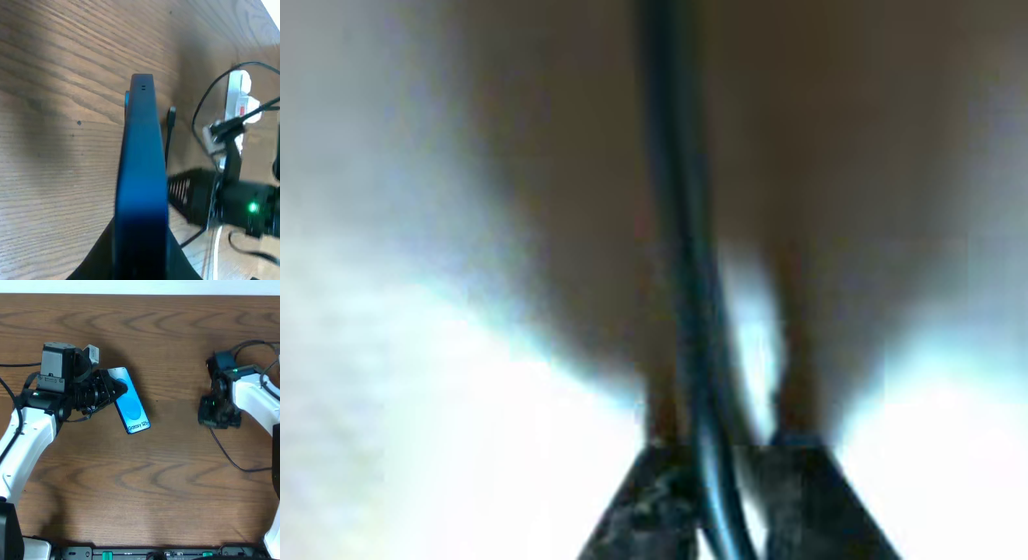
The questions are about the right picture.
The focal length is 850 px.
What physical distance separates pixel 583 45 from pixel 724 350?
0.035 m

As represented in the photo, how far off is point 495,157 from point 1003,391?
0.059 m

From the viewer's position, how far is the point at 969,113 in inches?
2.92

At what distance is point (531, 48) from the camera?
0.247ft

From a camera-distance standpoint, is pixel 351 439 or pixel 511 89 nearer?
pixel 511 89

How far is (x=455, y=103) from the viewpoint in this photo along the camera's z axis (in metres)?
0.080

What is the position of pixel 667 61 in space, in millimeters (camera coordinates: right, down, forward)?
(1, -19, 74)

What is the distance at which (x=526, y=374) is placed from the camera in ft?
0.315

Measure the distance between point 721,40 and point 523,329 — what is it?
0.127 feet

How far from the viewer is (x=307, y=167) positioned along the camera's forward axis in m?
0.087

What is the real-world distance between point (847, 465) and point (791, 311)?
0.076 feet

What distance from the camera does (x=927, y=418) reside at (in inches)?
3.67

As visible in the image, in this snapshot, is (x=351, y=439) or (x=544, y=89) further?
(x=351, y=439)

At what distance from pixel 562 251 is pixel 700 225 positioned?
0.015 metres

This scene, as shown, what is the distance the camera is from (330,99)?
82 millimetres

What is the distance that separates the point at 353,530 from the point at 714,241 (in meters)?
0.064

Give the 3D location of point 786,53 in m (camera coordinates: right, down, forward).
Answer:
(0.012, -0.020, 0.072)

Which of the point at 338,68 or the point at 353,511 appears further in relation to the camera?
the point at 353,511

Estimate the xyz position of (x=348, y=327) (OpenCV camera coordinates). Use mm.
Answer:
(-33, 5, 97)

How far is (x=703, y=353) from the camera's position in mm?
90

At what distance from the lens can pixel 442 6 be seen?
0.075 m
